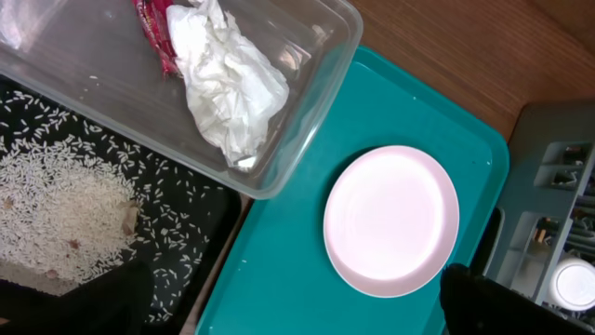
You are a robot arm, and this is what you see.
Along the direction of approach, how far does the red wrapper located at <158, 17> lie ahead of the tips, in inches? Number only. 9.2
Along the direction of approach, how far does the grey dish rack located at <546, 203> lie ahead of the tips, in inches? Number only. 9.4
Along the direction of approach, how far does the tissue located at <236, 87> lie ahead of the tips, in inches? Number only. 9.2
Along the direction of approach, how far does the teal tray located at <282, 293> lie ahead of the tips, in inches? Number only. 7.3
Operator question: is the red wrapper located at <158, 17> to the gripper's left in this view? yep
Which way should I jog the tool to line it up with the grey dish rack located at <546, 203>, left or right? right
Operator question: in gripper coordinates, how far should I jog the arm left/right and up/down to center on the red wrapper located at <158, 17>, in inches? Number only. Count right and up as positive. [-5.0, 3.0]
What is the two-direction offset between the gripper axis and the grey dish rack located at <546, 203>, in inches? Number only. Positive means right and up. [11.9, -4.9]
